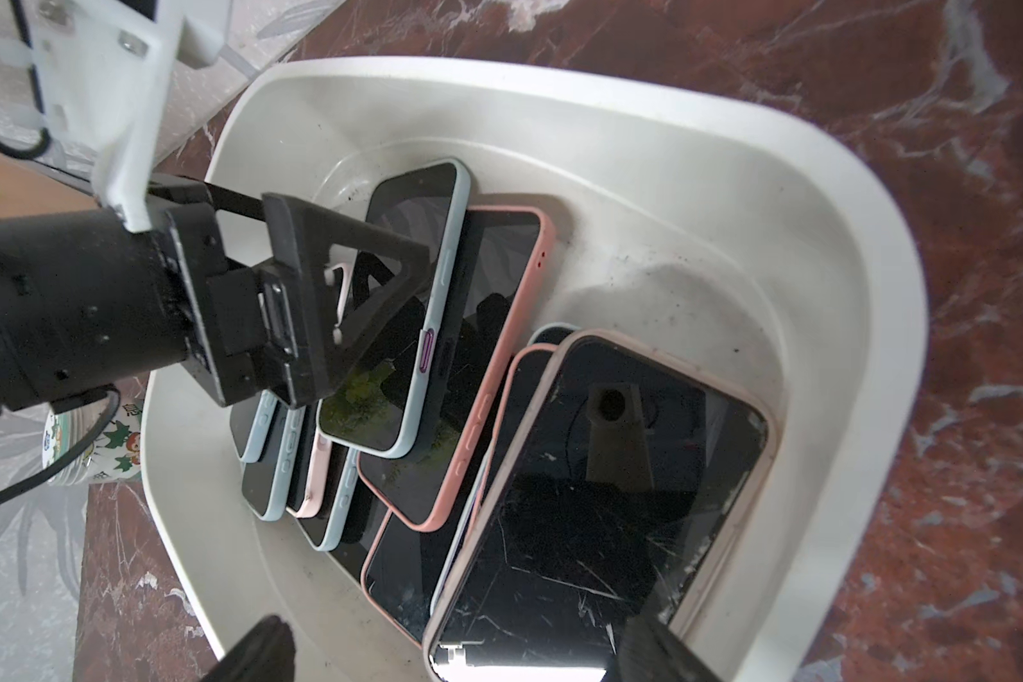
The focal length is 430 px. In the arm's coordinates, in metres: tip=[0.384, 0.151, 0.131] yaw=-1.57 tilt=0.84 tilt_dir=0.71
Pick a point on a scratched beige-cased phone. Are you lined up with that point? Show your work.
Scratched beige-cased phone: at (601, 507)
Spot straight below the gripper: (591, 557)
Offset right in the picture ≈ 0.004 m
Offset up in the picture ≈ 0.018 m
Picture right, in the arm's axes = (cos(yaw), sin(yaw)) = (cos(-1.57), sin(-1.57)) = (0.001, -1.000)
Picture up, in the arm's axes = (-sin(yaw), cos(yaw)) = (1.000, 0.001)
Move = offset right × picture right + offset up × picture up = 0.004 × (0.001, -1.000) + 0.018 × (1.000, 0.001) = (0.018, -0.004) m
New position = tip + move = (0.384, 0.151) + (0.018, -0.004) = (0.402, 0.147) m
Distance to move = √(0.018² + (-0.004)²) = 0.018 m
Lined up (within 0.02 m)? 0.018 < 0.02, so yes
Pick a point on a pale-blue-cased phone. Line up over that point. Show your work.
Pale-blue-cased phone: at (421, 198)
Spot straight below the gripper: (591, 557)
Offset right in the picture ≈ -0.088 m
Offset up in the picture ≈ 0.164 m
Picture right, in the arm's axes = (cos(yaw), sin(yaw)) = (cos(-1.57), sin(-1.57)) = (0.001, -1.000)
Picture up, in the arm's axes = (-sin(yaw), cos(yaw)) = (1.000, 0.001)
Move = offset right × picture right + offset up × picture up = -0.088 × (0.001, -1.000) + 0.164 × (1.000, 0.001) = (0.164, 0.088) m
New position = tip + move = (0.384, 0.151) + (0.164, 0.088) = (0.548, 0.239) m
Distance to move = √(0.164² + 0.088²) = 0.186 m
Already lined up (within 0.02 m)? 0.186 ≥ 0.02, so no
